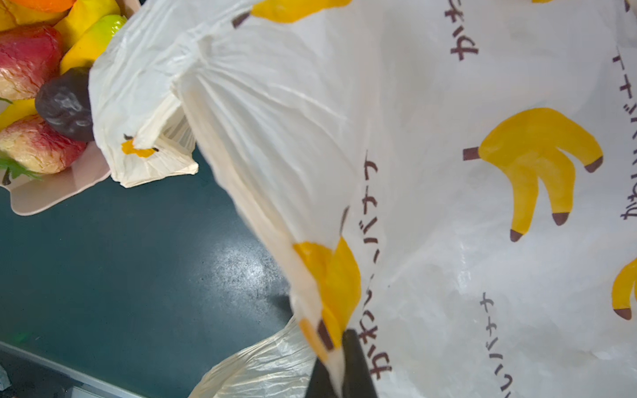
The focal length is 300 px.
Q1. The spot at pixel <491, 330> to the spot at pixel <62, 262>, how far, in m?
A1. 0.442 meters.

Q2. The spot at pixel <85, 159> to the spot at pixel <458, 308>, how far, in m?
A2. 0.371 meters.

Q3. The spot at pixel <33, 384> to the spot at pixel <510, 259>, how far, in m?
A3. 0.514 meters.

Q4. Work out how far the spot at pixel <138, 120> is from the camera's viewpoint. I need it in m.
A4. 0.165 meters.

